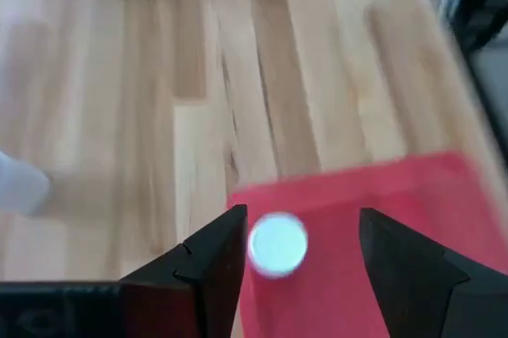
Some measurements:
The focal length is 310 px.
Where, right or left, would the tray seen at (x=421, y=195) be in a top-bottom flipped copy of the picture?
right

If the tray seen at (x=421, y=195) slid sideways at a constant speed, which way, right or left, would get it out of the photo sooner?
right

